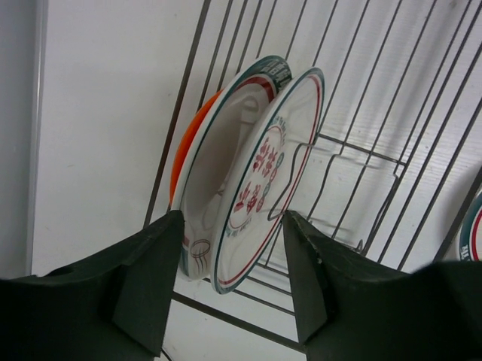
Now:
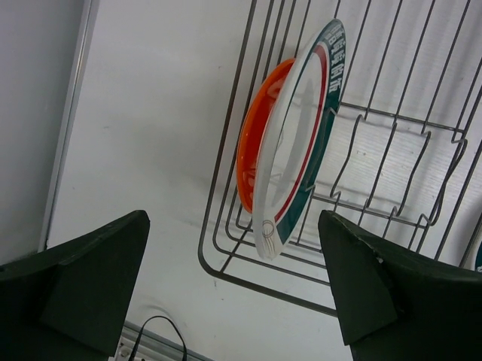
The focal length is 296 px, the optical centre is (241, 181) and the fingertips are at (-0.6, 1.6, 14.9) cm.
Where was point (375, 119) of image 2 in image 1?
[326, 147]
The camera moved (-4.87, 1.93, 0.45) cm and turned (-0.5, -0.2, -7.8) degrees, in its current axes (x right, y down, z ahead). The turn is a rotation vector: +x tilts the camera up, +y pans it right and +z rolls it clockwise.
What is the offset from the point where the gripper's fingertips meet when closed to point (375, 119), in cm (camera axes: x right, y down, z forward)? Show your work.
Same point in image 1: (326, 147)
Lens distortion: small
Corrected for the turn = (326, 147) rotated by (0.5, 0.2, 7.8) degrees = (331, 156)
Disparity in x = 331 - 375 = -44 px
Pixels from centre = 331 - 241 = 90 px
Depth = (focal length * move right - pixels from centre * move ahead) / disparity = (296 * (-4.87) - 90 * 0.45) / (-44) = (-1441.52 - 40.5) / (-44) = -1482.02 / (-44) = 33.7 cm
Right of the camera = (x - centre x) * depth / focal length = (375 - 241) * 33.7 / 296 = 15.3 cm
Down from the camera = (y - centre y) * depth / focal length = (119 - 181) * 33.7 / 296 = -7.1 cm
From the fingertips = (right, down, depth) - fingertips = (15.3, -7.1, 33.7) - (-0.6, 1.6, 14.9) = (15.9, -8.7, 18.8) cm
Would the fingertips close on that exact spot? no
